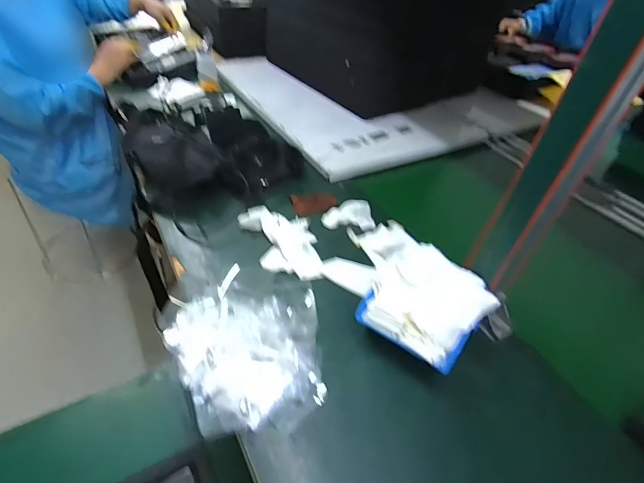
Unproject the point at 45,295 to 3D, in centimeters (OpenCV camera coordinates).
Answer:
(-113.9, 22.4, 148.4)

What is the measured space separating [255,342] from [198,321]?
0.271 feet

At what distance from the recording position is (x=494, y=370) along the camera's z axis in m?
0.573

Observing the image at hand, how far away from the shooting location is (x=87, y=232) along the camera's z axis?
1.522 m

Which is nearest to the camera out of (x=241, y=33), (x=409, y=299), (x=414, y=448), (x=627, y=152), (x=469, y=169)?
(x=409, y=299)

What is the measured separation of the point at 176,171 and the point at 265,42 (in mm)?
725

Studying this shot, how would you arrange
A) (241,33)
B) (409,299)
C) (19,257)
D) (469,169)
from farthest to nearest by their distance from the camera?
(19,257) → (241,33) → (469,169) → (409,299)

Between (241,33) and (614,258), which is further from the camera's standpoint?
(241,33)

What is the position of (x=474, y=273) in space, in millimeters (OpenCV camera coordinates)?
(200, 42, 537)

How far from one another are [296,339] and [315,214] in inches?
10.67

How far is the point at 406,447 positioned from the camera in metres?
0.636

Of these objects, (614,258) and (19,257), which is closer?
(614,258)

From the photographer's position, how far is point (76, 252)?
153.7 centimetres

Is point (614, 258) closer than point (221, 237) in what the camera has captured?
No

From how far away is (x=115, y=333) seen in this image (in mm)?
1484

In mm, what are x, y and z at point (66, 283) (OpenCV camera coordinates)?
(-1065, 174, 1515)

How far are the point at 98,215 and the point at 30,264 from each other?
0.543 m

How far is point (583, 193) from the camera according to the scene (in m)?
0.938

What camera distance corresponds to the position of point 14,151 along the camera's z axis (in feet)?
3.504

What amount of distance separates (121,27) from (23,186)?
26.70 inches

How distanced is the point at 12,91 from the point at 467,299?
1.130m

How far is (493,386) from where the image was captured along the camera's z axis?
0.572 metres

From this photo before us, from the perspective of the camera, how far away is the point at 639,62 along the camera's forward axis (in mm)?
352
